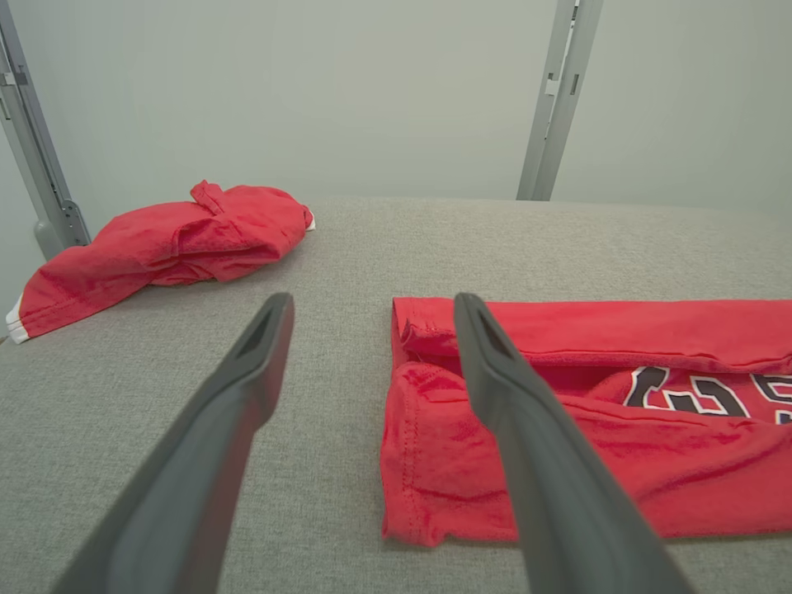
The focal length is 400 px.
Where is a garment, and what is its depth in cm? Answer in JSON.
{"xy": [210, 238], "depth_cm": 30.9}
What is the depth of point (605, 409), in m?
0.221
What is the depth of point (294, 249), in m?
0.400
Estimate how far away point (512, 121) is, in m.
0.776
